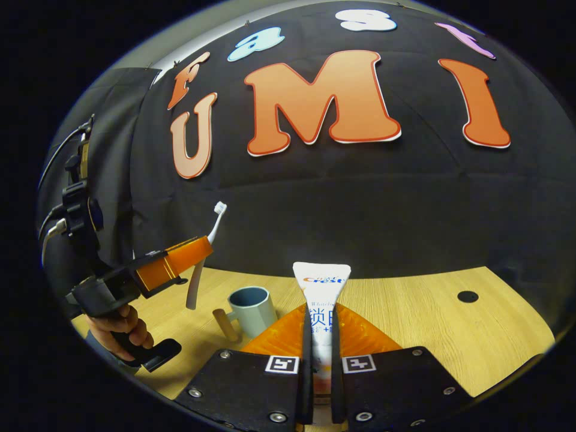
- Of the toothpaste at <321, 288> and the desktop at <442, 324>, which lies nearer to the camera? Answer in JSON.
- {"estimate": "toothpaste"}
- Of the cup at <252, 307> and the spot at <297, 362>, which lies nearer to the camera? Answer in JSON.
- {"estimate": "spot at <297, 362>"}
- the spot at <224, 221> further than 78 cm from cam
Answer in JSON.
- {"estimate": false}
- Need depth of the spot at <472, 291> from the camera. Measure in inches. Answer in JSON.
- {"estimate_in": 9.1}
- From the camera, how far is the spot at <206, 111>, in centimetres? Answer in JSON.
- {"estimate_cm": 47.5}
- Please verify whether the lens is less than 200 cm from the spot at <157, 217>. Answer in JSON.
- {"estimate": true}
